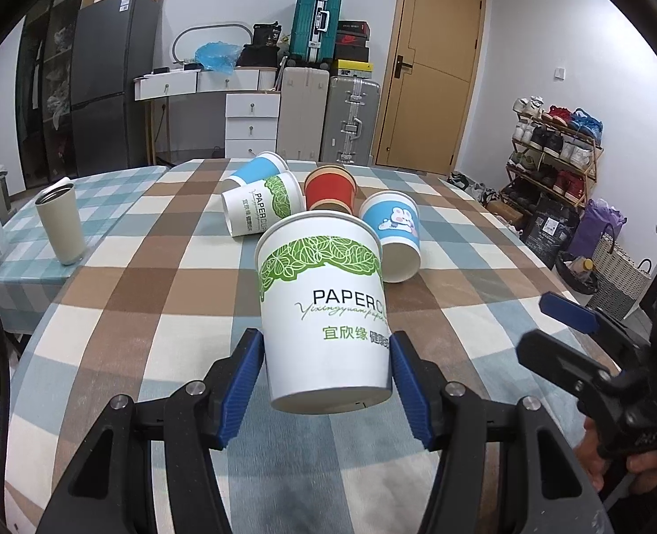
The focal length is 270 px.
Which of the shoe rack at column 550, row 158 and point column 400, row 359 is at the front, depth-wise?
point column 400, row 359
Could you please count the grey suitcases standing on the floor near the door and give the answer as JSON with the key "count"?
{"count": 2}
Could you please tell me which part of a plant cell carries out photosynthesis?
The chloroplast
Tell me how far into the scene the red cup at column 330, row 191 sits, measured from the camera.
roughly 34.7 centimeters
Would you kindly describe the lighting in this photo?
Bright and fairly even
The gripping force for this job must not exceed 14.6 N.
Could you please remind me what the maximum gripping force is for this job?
The maximum gripping force is 14.6 N.
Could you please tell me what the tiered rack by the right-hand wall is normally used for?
It is normally used for storing shoes.
